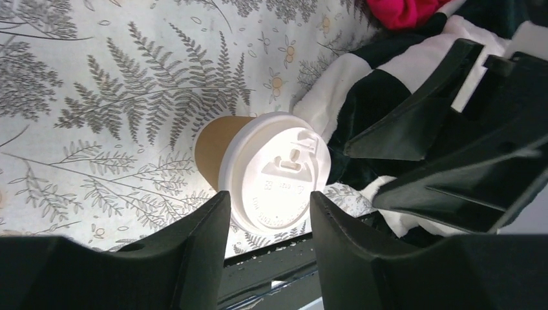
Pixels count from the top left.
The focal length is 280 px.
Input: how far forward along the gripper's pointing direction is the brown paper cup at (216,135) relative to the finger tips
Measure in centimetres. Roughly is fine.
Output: 8 cm
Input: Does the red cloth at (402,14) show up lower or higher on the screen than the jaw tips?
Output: Higher
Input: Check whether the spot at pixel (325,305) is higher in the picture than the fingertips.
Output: No
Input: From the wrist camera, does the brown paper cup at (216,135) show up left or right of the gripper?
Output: Left
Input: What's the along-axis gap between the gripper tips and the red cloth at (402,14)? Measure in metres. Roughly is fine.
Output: 0.27 m
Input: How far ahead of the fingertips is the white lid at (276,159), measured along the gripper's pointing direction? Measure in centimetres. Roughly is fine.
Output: 3 cm
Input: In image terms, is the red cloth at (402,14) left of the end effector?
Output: No
